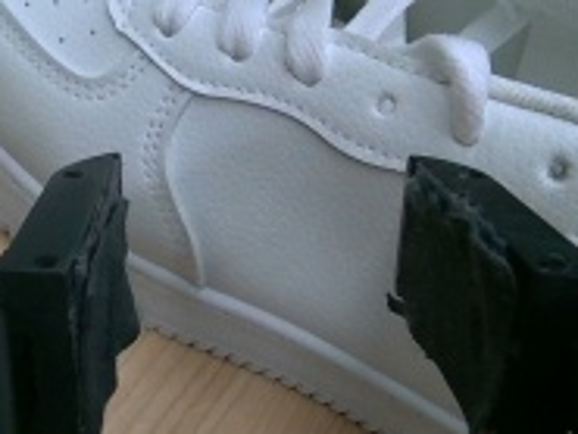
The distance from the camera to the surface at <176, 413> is 0.174 m.
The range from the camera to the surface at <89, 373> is 0.079 m.
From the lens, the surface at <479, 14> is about 0.151 m away.
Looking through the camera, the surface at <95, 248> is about 0.083 m away.
